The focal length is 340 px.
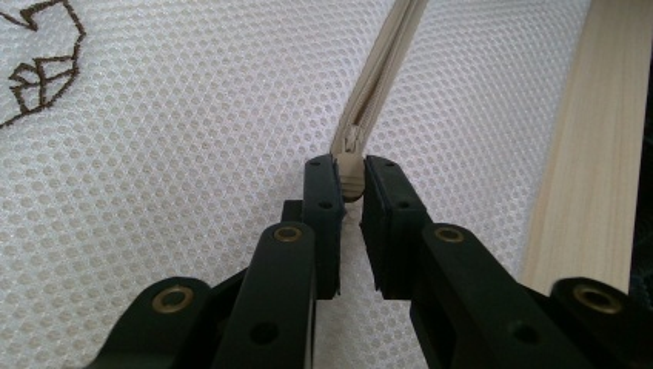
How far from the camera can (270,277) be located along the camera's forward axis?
6.1 centimetres

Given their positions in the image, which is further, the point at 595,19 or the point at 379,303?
the point at 595,19

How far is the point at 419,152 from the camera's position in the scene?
0.137 metres

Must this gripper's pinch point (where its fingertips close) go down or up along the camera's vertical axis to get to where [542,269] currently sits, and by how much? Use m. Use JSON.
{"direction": "down", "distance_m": 0.028}

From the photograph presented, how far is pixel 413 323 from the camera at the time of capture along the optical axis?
7.9 cm

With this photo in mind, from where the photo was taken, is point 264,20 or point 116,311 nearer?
point 116,311

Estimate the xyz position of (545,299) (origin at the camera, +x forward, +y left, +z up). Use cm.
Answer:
(6.2, -4.1, -2.1)

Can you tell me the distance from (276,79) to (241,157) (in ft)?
0.116

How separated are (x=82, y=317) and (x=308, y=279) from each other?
0.284 feet

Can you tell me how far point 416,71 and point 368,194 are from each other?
7.8 cm

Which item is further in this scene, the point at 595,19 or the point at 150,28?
the point at 595,19

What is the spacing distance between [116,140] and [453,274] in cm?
11.5

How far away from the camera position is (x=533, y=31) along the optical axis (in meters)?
0.166

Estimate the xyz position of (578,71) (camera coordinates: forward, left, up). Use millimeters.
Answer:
(166, -126, 57)

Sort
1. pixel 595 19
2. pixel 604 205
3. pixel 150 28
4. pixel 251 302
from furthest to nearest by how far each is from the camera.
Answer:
pixel 595 19
pixel 604 205
pixel 150 28
pixel 251 302

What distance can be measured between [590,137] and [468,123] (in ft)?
0.212

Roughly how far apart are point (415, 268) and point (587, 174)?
0.124 m

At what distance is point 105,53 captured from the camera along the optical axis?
0.122 meters

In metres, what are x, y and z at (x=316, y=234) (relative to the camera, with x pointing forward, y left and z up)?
(0.078, 0.002, -0.012)

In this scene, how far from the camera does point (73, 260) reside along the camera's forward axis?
0.345 feet

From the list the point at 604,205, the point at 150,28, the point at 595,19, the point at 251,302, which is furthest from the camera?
the point at 595,19

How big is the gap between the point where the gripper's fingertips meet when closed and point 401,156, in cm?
3.6

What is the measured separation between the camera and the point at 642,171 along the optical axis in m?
0.167

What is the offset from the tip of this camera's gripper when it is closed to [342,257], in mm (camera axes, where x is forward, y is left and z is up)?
(8, 4, -19)

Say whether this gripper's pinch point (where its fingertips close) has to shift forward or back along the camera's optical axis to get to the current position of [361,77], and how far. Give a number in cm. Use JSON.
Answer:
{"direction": "forward", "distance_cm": 2.7}

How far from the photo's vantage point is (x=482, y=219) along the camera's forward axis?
13.6 cm

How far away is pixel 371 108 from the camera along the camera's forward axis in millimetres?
138
